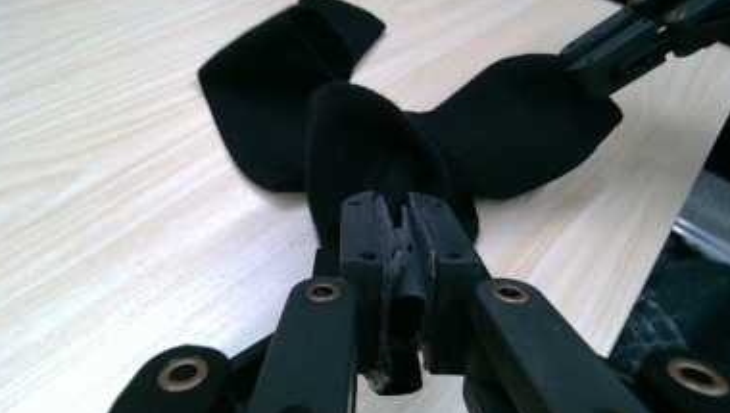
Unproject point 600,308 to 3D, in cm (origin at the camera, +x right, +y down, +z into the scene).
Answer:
(11.1, 4.8, 19.8)

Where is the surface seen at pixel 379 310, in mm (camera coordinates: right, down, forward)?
(3, 20, 81)

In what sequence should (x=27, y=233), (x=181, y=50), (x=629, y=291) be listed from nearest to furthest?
(x=27, y=233) → (x=629, y=291) → (x=181, y=50)

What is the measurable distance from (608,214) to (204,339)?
221 millimetres

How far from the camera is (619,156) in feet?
0.907

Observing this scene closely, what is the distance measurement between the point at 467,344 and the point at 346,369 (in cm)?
3.2

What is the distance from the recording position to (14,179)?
0.199 metres

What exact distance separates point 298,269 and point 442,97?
0.559 ft

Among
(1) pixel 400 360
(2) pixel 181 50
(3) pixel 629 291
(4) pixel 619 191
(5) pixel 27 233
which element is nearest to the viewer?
(1) pixel 400 360

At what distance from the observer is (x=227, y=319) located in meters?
0.169

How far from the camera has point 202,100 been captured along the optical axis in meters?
0.257

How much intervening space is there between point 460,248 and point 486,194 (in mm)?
143

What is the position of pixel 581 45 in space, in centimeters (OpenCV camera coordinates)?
(11.1, -8.3, 21.6)

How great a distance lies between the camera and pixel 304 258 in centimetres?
19.3

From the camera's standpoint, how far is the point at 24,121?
0.739 ft

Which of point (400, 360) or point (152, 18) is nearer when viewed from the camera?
point (400, 360)

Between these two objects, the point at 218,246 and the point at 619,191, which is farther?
the point at 619,191

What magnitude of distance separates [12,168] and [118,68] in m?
0.097

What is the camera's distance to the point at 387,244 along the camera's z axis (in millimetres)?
94

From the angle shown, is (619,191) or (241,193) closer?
(241,193)

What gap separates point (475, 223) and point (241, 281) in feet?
0.387

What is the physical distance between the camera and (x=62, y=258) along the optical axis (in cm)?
17.6

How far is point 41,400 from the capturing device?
0.463ft
